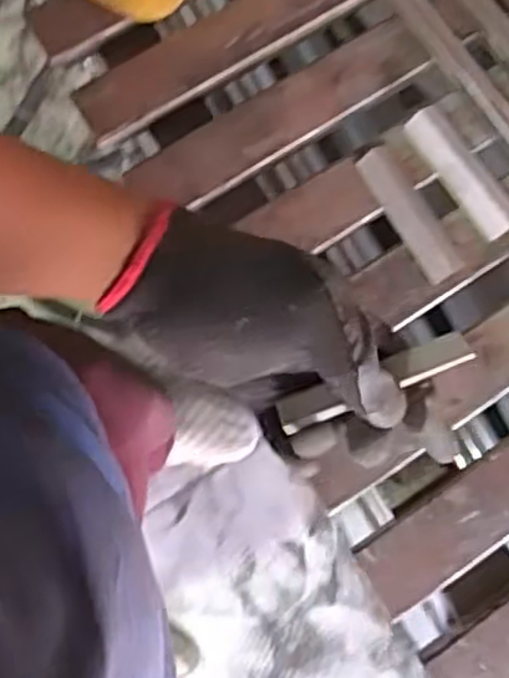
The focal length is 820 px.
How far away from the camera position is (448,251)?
572 mm

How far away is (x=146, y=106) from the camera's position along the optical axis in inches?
23.61

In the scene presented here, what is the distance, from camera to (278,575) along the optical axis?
140.9cm

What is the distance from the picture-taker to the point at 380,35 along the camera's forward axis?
584mm

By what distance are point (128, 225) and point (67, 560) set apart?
0.480 ft

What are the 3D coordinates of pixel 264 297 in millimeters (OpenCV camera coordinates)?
(5, -21, 380)

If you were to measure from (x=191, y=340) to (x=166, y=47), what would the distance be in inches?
11.82

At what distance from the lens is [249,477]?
1413 millimetres

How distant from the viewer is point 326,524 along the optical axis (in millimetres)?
1410

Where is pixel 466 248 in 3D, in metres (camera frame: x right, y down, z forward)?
(0.151, -0.066, 0.570)

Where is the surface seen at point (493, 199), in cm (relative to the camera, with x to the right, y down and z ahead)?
(16.8, -9.8, 55.5)

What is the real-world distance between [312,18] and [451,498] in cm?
36.2

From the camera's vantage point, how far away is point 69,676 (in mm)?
336

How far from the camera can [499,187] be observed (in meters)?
0.564

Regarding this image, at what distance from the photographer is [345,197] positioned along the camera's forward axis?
0.575 meters

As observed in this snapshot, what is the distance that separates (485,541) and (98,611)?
0.284 meters

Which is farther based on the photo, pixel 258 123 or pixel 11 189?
pixel 258 123

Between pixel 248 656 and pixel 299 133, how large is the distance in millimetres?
1030

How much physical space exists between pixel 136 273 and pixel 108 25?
0.297 meters
